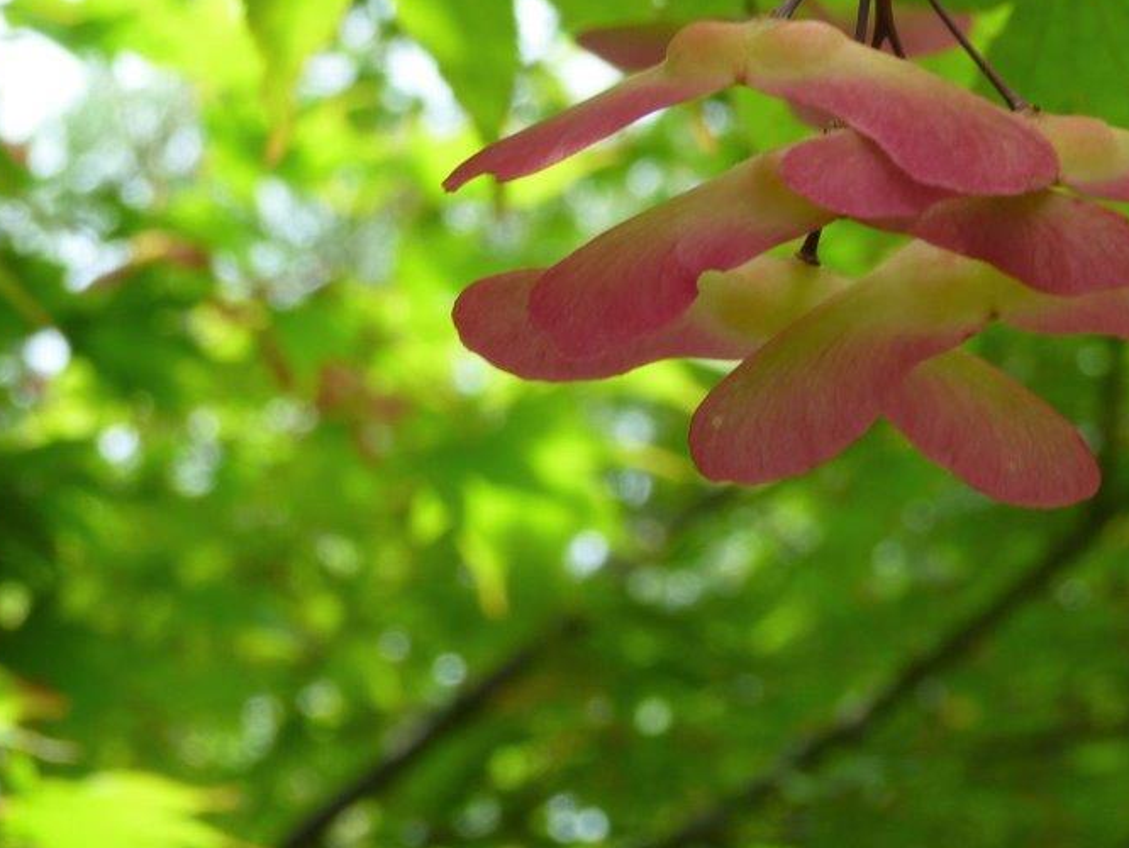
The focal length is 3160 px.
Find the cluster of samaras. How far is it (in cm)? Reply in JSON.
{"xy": [921, 294], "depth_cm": 21.1}
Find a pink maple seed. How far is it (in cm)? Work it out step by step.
Pixel: (811, 82)
Endpoints: (463, 163), (1045, 138)
Apparent size = √((1045 - 463)² + (163 - 138)²) = 583 px
Real size ≈ 3.6 cm
Depth = focal length × real size / apparent size = 3160 × 3.6 / 583 = 19.5 cm
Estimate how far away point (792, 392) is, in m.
0.21
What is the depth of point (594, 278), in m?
0.20
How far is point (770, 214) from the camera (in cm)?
20.2
